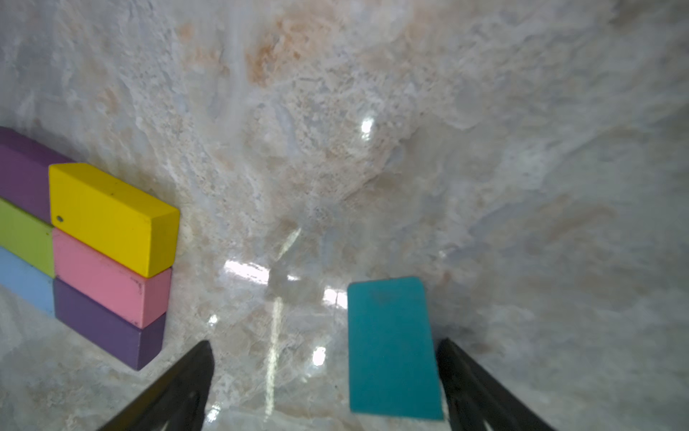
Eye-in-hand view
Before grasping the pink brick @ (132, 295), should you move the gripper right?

No

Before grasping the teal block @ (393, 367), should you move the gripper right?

Yes

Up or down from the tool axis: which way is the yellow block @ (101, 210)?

up

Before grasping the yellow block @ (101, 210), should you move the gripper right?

No

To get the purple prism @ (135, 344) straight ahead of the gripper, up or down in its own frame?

down

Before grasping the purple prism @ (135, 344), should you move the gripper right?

No

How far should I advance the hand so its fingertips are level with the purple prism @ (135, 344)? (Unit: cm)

2.1

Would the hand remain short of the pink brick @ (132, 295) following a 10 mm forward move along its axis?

Yes

